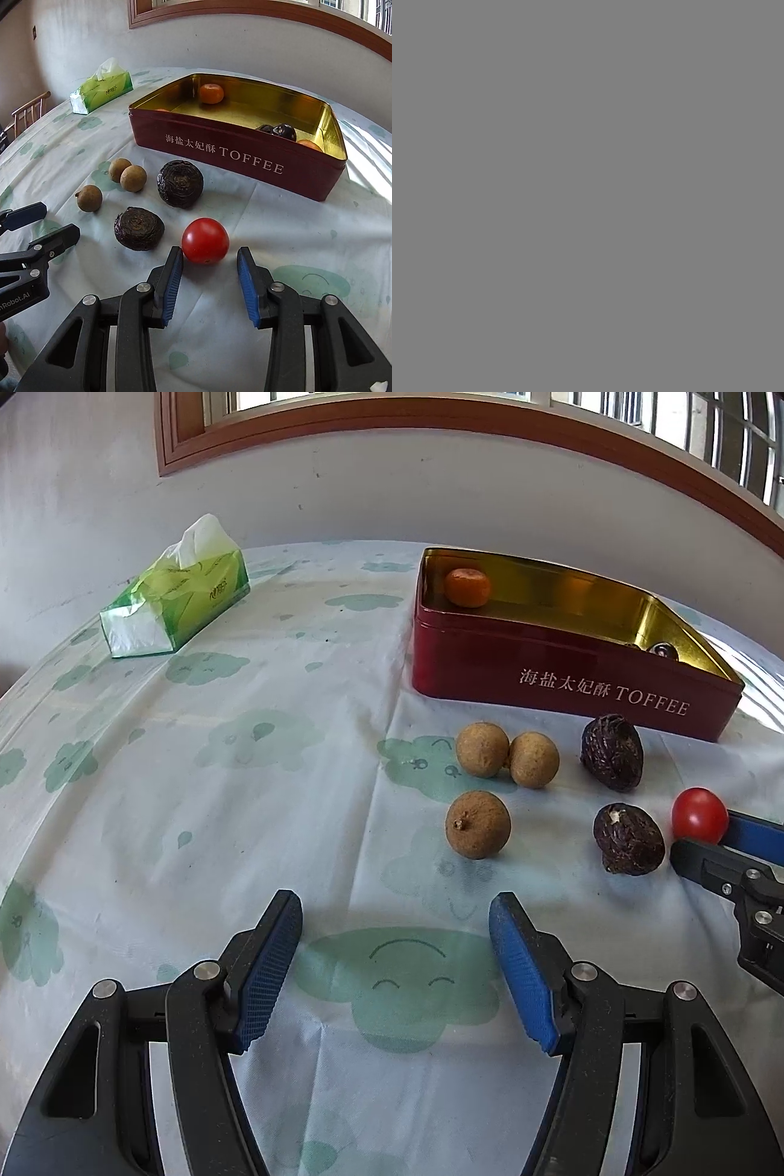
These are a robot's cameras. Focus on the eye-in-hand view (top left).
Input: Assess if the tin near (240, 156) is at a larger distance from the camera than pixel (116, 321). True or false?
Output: True.
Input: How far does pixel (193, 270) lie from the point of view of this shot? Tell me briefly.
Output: The camera sees pixel (193, 270) at a depth of 12 centimeters.
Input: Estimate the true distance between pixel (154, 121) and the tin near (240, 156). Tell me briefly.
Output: Taking depth into account, pixel (154, 121) and the tin near (240, 156) are 10 centimeters apart.
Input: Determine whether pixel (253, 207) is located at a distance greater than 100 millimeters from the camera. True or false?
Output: True.
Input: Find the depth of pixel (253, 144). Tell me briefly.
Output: Along the camera's viewing axis, pixel (253, 144) is 15 centimeters out.
